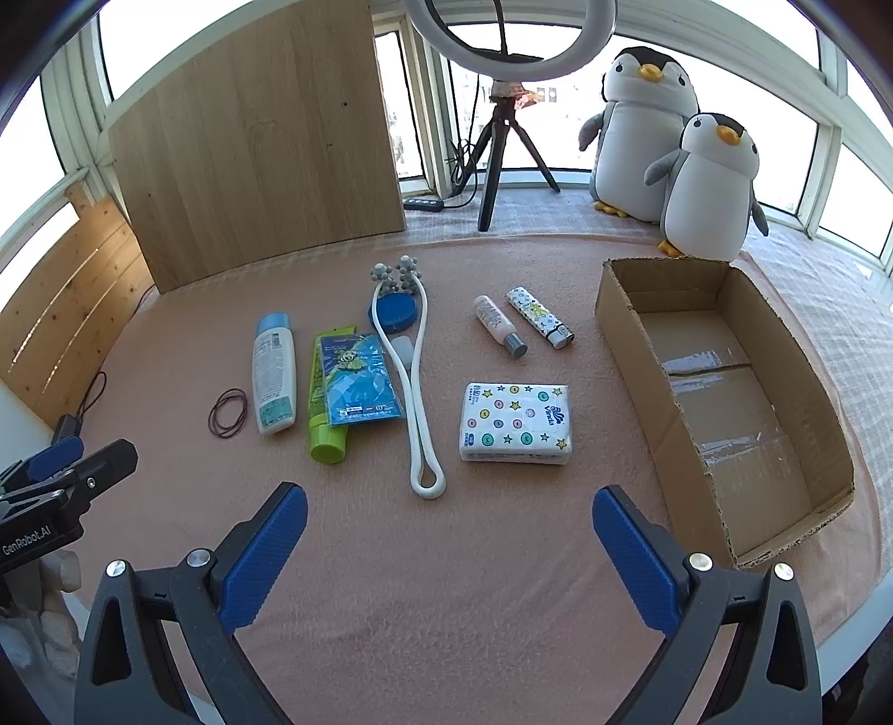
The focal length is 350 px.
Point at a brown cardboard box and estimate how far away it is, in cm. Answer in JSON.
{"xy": [736, 414], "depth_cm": 22.2}
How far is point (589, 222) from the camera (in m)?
0.429
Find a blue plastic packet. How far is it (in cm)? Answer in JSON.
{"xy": [361, 394], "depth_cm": 27.1}
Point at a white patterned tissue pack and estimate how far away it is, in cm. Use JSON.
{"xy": [509, 421], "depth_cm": 22.7}
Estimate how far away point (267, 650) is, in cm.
16.7
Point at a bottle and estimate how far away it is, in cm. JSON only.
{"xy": [488, 313], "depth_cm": 30.5}
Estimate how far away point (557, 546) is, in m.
0.199
